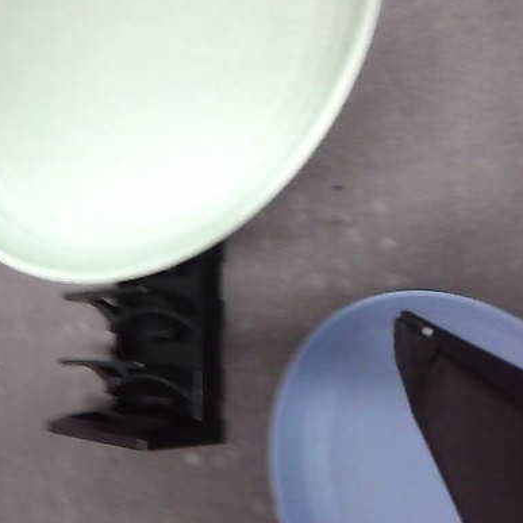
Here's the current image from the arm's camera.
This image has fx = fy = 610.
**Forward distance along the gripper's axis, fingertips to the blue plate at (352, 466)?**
about 18.2 cm

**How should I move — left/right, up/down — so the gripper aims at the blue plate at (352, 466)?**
right: 9.9 cm / down: 20.5 cm

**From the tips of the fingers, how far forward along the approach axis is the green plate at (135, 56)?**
about 16.4 cm

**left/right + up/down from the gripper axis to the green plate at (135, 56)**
left: 2.4 cm / up: 4.1 cm

